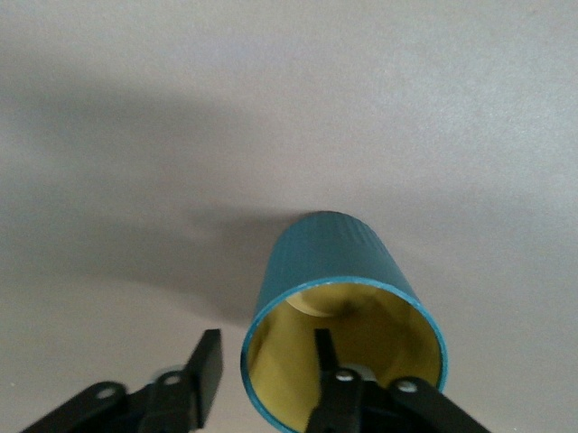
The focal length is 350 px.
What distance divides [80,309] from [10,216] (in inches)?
3.04

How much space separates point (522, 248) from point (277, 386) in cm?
17.2

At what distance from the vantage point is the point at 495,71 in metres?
0.187

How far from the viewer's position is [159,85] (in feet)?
0.635

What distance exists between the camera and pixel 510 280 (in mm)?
224

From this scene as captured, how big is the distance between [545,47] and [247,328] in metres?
0.242

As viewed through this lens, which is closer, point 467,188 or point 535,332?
point 467,188

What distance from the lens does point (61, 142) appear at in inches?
8.15

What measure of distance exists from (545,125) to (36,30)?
0.286 m

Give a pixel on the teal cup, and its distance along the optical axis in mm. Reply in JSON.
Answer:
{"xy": [337, 257], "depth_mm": 141}

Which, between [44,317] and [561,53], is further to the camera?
[44,317]

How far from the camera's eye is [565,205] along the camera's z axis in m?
0.208

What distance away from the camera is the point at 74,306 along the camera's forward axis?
0.803 feet

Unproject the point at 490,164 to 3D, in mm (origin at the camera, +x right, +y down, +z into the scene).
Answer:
(116, -31, 202)

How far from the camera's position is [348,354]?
184 millimetres

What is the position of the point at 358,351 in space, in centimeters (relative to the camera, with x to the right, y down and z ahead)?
(3.6, 7.1, 18.4)

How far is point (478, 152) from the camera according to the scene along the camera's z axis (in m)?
0.200

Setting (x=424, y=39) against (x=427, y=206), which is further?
(x=427, y=206)
